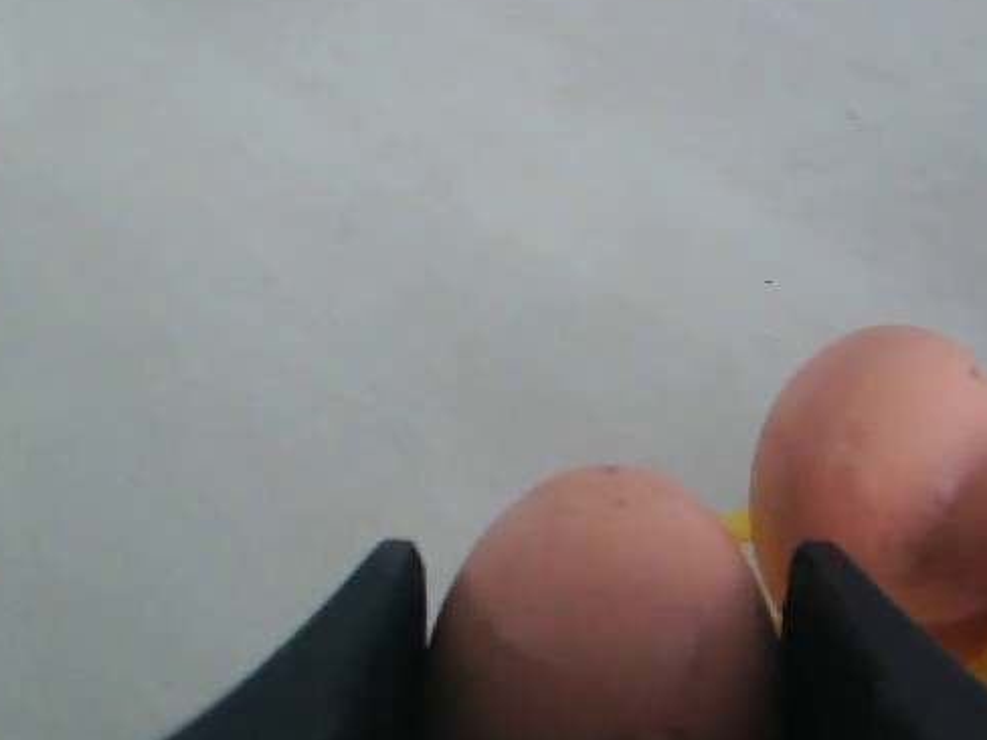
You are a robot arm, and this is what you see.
(1) How far the fingers are from the brown egg at pixel (599, 696)?
Solution: Distance is 1.0 in.
